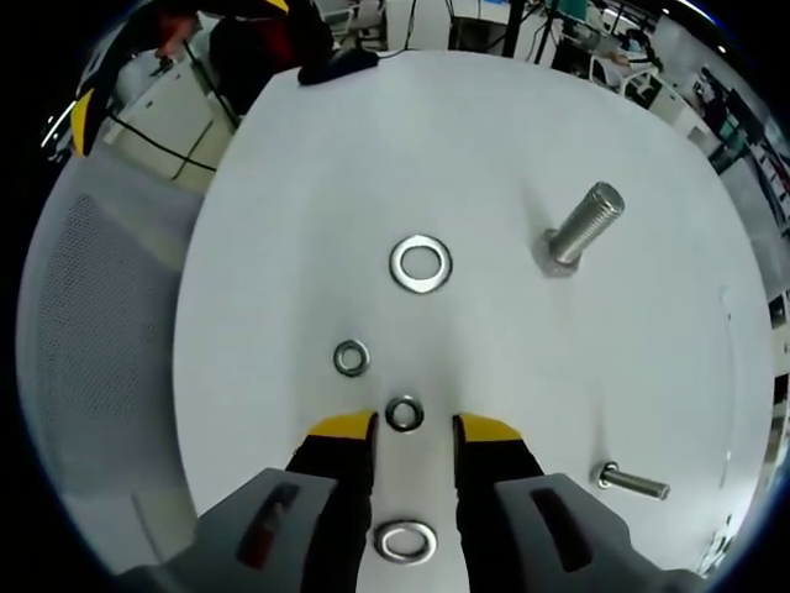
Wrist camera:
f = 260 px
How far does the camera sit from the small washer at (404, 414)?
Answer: 123 mm
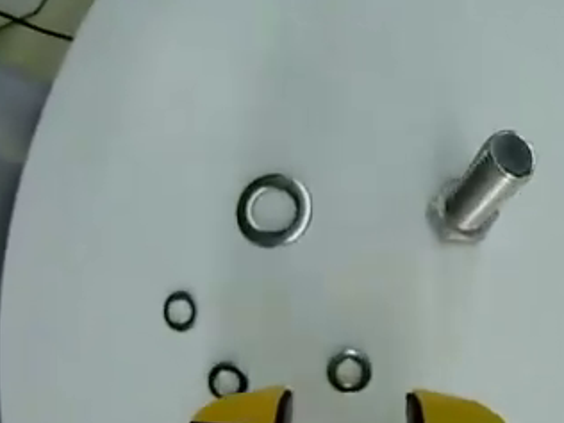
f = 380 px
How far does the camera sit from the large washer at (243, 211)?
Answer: 176 mm
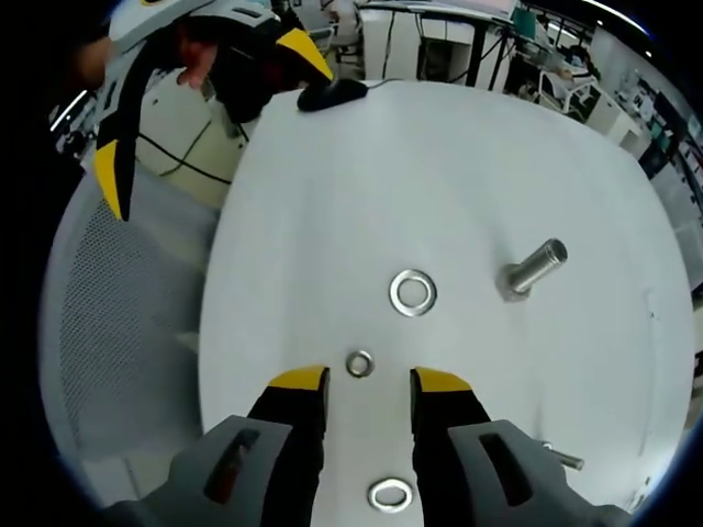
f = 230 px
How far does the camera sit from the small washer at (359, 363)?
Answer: 151 mm
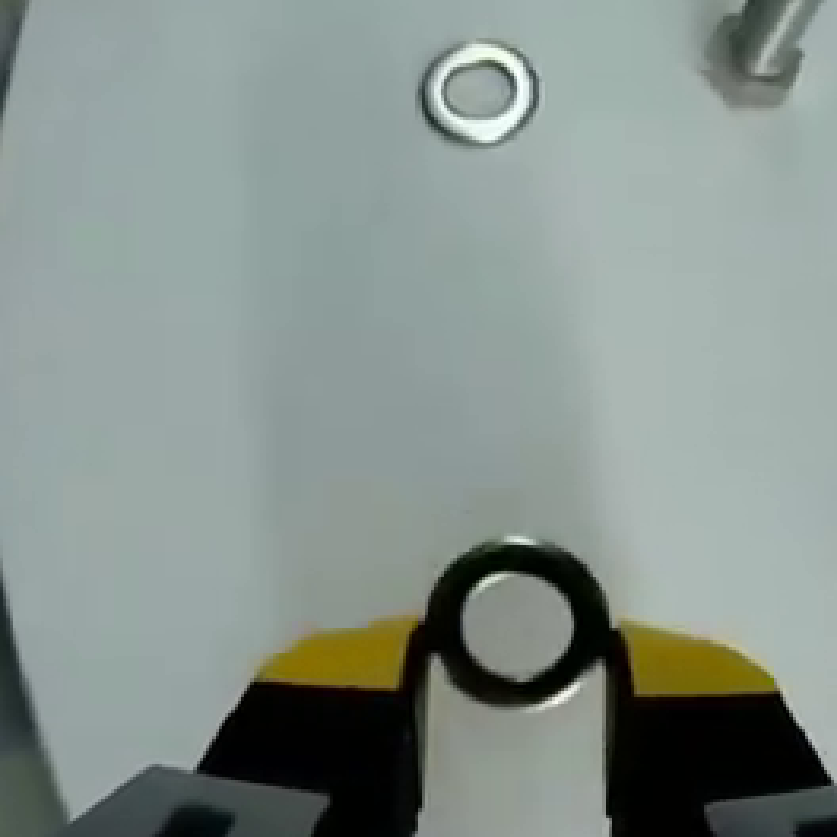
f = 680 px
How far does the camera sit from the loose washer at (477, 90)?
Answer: 198 mm
